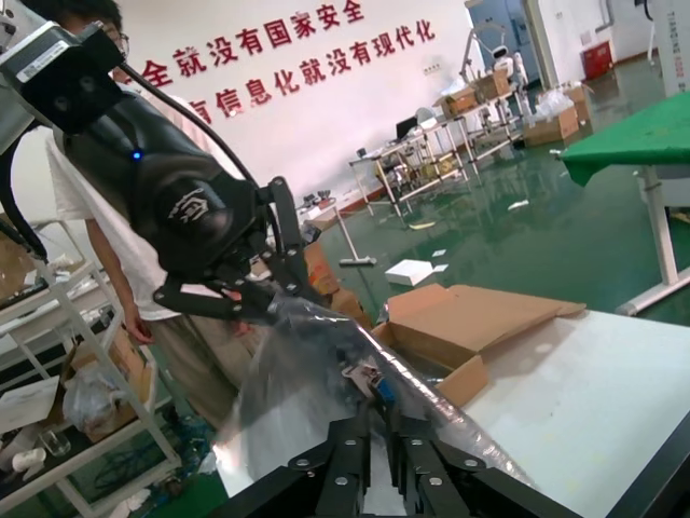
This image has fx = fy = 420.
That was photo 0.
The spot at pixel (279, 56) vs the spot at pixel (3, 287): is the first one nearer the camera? No.
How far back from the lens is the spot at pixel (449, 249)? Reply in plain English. The camera is separated from the spot at pixel (449, 249) by 2.99m.
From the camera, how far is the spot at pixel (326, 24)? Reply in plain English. Seen from the camera, the spot at pixel (326, 24) lies at a depth of 5.02m.
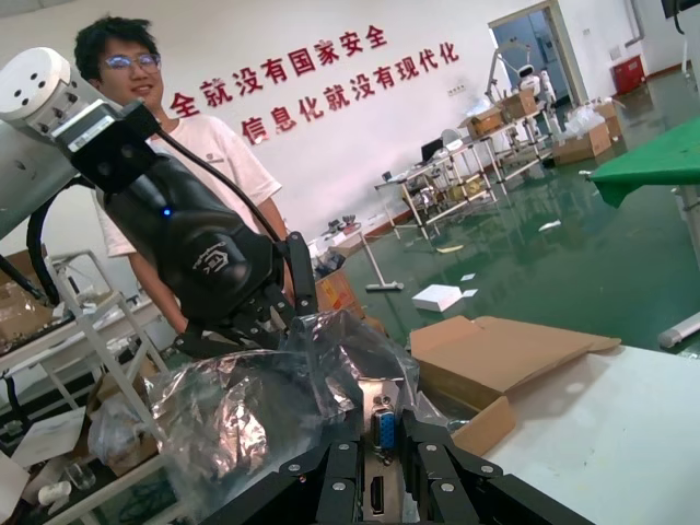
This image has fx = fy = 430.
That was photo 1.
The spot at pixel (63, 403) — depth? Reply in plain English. In this image, the depth of the spot at pixel (63, 403) is roughly 2.61m.
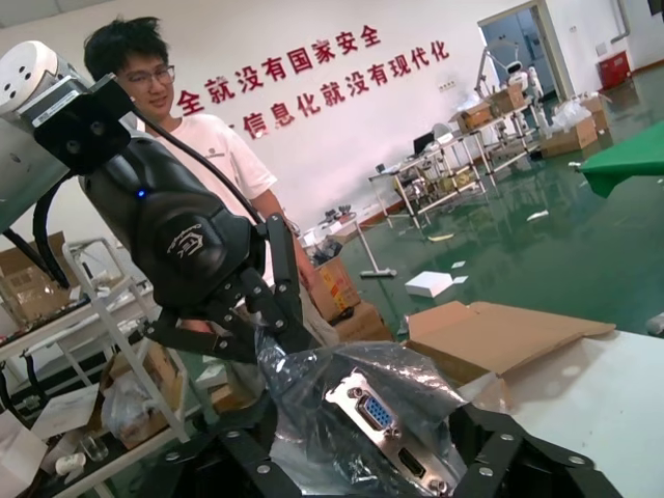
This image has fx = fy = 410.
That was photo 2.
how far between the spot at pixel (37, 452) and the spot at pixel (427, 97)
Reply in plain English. A straight line from the spot at pixel (37, 452) to the spot at pixel (427, 97) would be 5.46m long.
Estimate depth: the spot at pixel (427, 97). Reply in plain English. Relative to the camera, the spot at pixel (427, 97) sits at a depth of 5.52m.
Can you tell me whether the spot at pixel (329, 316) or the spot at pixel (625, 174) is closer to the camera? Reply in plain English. Comparing the spot at pixel (329, 316) and the spot at pixel (625, 174), the smaller distance from the camera belongs to the spot at pixel (625, 174).
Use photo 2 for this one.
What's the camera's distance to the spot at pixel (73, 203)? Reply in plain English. The spot at pixel (73, 203) lies at roughly 4.10m from the camera.
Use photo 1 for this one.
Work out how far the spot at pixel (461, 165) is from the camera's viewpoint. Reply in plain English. The depth at the spot at pixel (461, 165) is 4.97m.
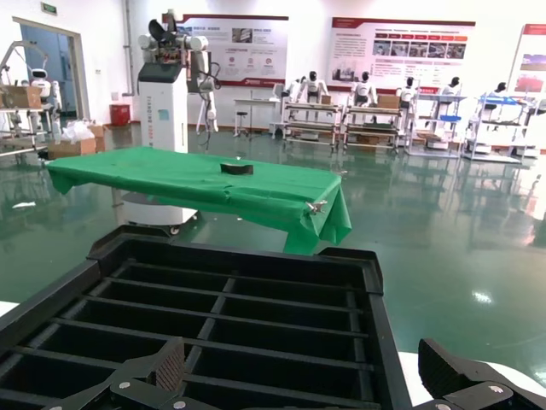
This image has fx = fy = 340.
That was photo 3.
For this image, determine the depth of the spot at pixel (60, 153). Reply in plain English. From the viewpoint of this photo, the spot at pixel (60, 153) is 4.17m away.
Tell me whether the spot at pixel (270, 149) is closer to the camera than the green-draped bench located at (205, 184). No.
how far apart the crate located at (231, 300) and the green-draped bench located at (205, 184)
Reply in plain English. The distance separating the crate located at (231, 300) and the green-draped bench located at (205, 184) is roughly 0.89m.
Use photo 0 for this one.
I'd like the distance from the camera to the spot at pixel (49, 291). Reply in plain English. The camera's distance to the spot at pixel (49, 291) comes out to 1.45m.
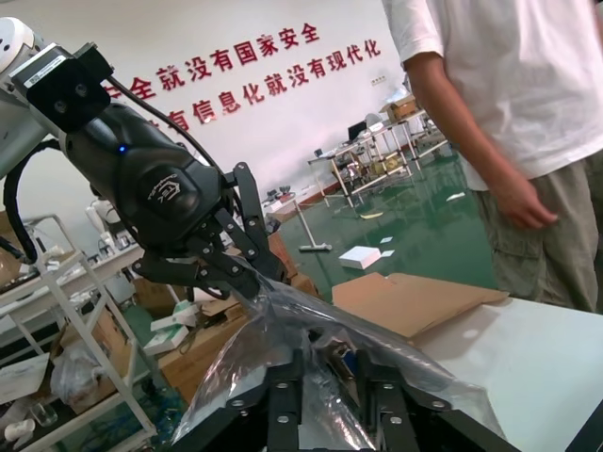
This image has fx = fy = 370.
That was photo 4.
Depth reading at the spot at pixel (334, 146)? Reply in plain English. Judging by eye, the spot at pixel (334, 146) is 5.45m from the camera.
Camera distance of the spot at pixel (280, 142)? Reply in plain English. The range from the camera to the spot at pixel (280, 142) is 5.17m.
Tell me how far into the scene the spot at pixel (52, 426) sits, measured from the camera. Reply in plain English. In camera coordinates, the spot at pixel (52, 426) has a depth of 1.54m.
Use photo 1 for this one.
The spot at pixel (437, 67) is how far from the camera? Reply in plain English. Seen from the camera, the spot at pixel (437, 67) lies at a depth of 5.54m.
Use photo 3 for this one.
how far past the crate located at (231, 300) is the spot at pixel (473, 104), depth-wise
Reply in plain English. Subtracting the depth of the crate located at (231, 300) from that of the spot at pixel (473, 104) gives 5.78m.
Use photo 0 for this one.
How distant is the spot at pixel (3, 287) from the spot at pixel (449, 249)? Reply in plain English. Straight-line distance, the spot at pixel (449, 249) to the spot at pixel (3, 287): 2.46m.
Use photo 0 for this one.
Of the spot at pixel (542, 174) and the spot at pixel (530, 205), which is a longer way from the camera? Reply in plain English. Of the spot at pixel (542, 174) and the spot at pixel (530, 205), the more remote from the camera is the spot at pixel (542, 174).
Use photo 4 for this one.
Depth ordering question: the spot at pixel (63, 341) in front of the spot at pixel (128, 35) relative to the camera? Yes.
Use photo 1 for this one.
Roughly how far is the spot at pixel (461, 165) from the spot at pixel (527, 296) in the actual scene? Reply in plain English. In the real scene, the spot at pixel (461, 165) and the spot at pixel (527, 296) are separated by 2.96m, point to point.
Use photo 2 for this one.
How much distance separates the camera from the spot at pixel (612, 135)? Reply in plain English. The picture puts the spot at pixel (612, 135) at a depth of 4.06m.
